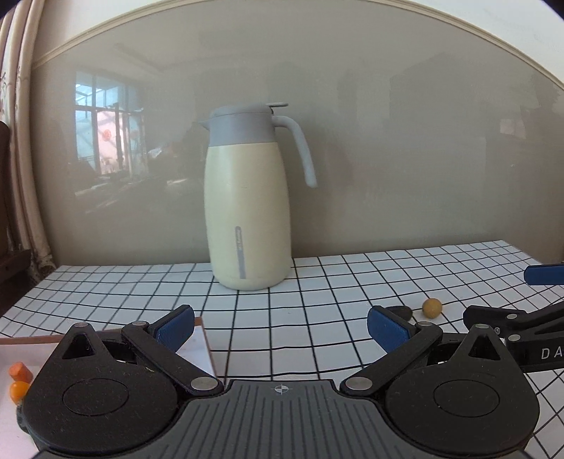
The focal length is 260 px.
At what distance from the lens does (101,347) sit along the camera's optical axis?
2.63 inches

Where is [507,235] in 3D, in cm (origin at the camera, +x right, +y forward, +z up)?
(63.8, 54.3, 2.3)

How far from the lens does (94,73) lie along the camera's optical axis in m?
0.372

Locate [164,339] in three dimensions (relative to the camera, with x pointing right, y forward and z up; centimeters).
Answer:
(-5.0, 10.0, -4.1)

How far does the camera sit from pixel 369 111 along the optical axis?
0.441 m

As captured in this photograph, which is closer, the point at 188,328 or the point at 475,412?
the point at 475,412

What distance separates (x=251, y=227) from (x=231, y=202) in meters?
0.044

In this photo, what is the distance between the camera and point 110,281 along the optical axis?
16.55 inches

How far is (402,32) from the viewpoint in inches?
14.77

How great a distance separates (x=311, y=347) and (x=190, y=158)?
390mm

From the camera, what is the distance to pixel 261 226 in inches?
14.39

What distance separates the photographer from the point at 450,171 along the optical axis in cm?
48.3

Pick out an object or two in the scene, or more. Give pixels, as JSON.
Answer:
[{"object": "wooden-edged box", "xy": [199, 339]}]

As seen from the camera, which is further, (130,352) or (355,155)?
(355,155)

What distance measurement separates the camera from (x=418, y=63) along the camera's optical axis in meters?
0.401

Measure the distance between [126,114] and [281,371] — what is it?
0.529 metres

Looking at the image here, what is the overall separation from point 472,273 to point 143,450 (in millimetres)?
525

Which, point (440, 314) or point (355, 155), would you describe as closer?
point (440, 314)
